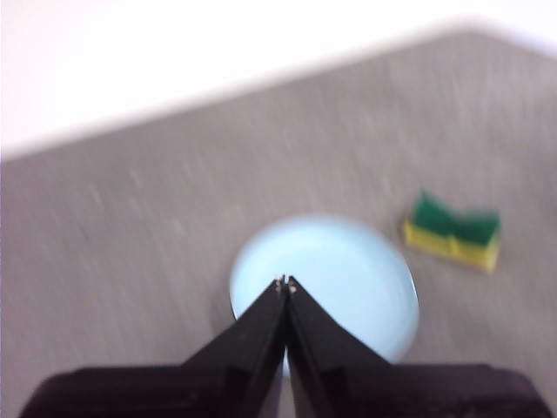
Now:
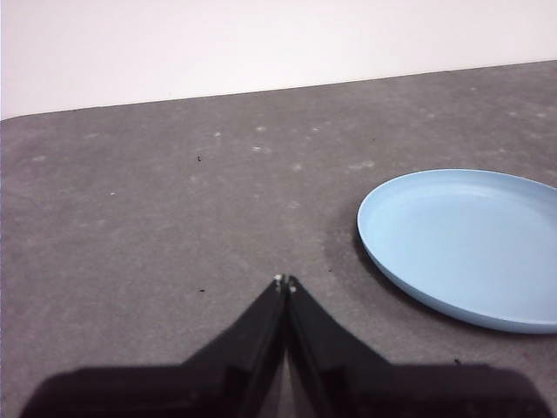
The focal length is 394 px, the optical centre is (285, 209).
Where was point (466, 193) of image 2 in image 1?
[312, 239]
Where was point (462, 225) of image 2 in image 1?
[309, 272]
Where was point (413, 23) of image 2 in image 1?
[264, 42]
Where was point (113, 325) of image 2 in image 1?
out of view
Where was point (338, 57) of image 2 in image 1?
[201, 81]
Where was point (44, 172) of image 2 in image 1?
out of view
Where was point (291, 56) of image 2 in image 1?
[154, 87]
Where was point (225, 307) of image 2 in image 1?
hidden
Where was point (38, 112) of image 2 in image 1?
out of view
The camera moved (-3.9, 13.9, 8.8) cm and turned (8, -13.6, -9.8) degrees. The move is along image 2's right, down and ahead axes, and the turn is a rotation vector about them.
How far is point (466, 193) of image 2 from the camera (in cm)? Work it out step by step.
Match in image 1: (312, 239)
Lens distortion: small
Corrected for the turn = (312, 239) rotated by (-8, 13.6, 9.8) degrees = (400, 311)
Shift in y = 311 - 193 = 118 px
Pixels from centre = 311 - 209 = 102 px
Depth = (focal length · move down - pixels from centre · move ahead) / shift = (394 · 13.9 - 102 · 8.8) / 118 = (5476.6 - 897.6) / 118 = 4579 / 118 = 38.8 cm
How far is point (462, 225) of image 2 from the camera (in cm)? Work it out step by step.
Match in image 1: (309, 272)
Lens distortion: small
Corrected for the turn = (309, 272) rotated by (-8, 13.6, 9.8) degrees = (391, 346)
Shift in y = 346 - 225 = 121 px
Pixels from centre = 346 - 209 = 137 px
Depth = (focal length · move down - pixels from centre · move ahead) / shift = (394 · 13.9 - 137 · 8.8) / 121 = (5476.6 - 1205.6) / 121 = 4271 / 121 = 35.3 cm
